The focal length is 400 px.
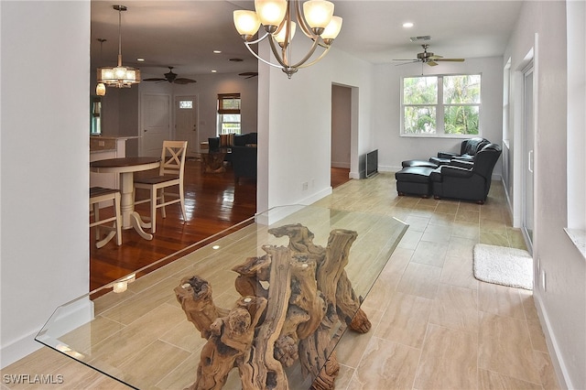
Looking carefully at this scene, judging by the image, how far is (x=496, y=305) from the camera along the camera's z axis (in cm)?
276

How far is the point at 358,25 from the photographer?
533cm

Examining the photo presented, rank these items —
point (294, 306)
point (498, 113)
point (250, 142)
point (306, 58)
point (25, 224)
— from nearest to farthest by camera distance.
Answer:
point (294, 306)
point (25, 224)
point (306, 58)
point (498, 113)
point (250, 142)

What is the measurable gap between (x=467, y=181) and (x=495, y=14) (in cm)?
238

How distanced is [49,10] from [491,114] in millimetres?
8158

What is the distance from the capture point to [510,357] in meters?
2.14

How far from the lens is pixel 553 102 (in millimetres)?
2283

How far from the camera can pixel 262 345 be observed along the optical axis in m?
1.53

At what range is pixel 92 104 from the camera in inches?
444

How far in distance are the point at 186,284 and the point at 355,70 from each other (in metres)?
6.94

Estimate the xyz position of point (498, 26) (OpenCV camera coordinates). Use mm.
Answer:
(2765, -2273, 5383)

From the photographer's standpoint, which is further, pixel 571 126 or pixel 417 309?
pixel 417 309

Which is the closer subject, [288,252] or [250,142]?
[288,252]

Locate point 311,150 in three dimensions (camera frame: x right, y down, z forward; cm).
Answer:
(28, -66, 597)

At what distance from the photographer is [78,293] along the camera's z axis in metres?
2.41

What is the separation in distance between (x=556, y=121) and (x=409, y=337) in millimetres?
1462

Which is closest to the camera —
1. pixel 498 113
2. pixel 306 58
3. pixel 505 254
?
pixel 306 58

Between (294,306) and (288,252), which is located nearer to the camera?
(294,306)

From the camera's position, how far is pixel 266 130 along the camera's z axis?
15.5ft

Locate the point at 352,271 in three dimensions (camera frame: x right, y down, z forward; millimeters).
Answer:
(343, 437, 2287)

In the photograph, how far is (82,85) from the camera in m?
2.37

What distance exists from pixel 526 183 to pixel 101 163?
4602 mm

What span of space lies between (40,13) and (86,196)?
1.02 m
